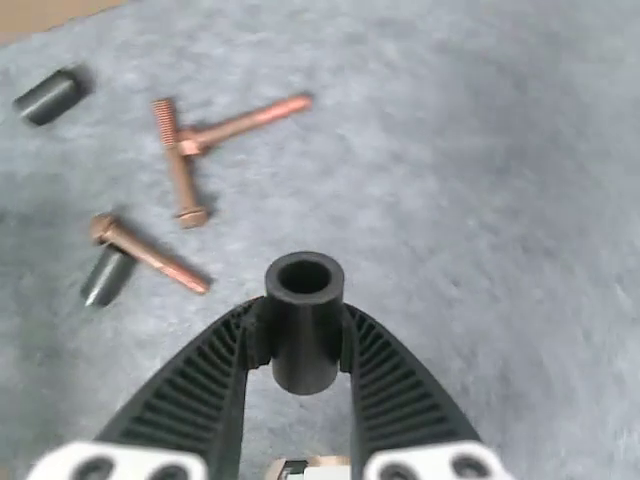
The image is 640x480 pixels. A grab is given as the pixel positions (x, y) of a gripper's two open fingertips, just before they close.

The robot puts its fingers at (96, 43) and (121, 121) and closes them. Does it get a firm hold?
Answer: No

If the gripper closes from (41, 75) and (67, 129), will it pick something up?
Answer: Yes

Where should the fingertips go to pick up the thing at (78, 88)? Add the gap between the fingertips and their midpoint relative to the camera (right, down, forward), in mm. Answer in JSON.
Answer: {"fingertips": [[39, 71], [76, 128]], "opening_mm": 39, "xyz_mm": [-157, -81, 261]}

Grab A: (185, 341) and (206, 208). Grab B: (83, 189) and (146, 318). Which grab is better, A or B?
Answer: B

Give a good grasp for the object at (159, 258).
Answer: [[103, 324], [170, 233]]

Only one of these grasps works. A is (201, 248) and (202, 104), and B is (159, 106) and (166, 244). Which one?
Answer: A

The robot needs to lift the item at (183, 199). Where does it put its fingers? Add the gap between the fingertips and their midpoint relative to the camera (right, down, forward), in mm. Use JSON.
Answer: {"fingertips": [[202, 102], [208, 250]], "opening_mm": 84, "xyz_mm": [-72, -36, 262]}

